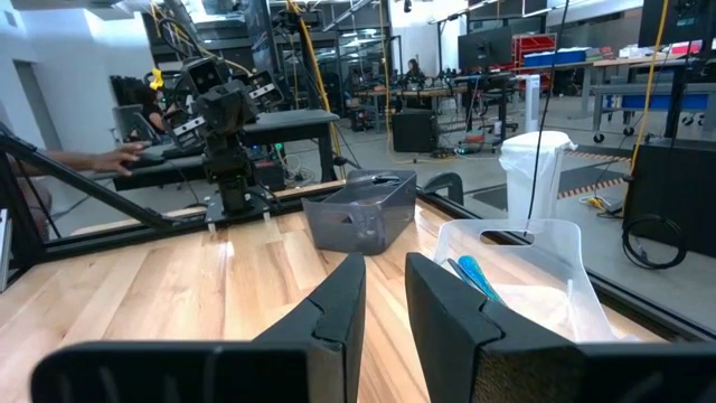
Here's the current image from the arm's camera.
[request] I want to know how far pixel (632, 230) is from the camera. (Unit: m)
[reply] Roughly 2.083 m.
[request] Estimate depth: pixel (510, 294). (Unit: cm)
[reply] About 41.4 cm from the camera.
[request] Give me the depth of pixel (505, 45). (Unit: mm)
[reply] Its depth is about 3869 mm.
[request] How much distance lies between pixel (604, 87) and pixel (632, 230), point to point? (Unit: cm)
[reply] Around 217.4 cm, point to point.
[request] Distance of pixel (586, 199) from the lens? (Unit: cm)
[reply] Around 280.8 cm.
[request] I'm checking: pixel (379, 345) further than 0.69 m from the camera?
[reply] nope
